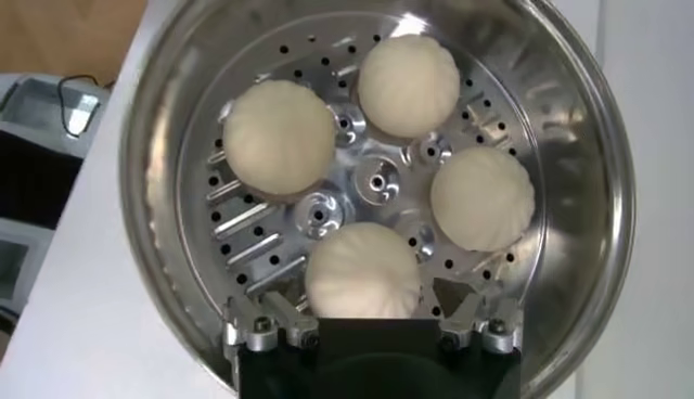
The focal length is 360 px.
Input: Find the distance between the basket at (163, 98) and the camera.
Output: Around 20cm
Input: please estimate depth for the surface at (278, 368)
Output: Around 13cm
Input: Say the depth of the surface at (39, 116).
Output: Around 89cm
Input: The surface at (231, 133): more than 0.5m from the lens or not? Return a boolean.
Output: False
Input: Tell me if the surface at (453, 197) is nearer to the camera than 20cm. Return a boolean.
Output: False
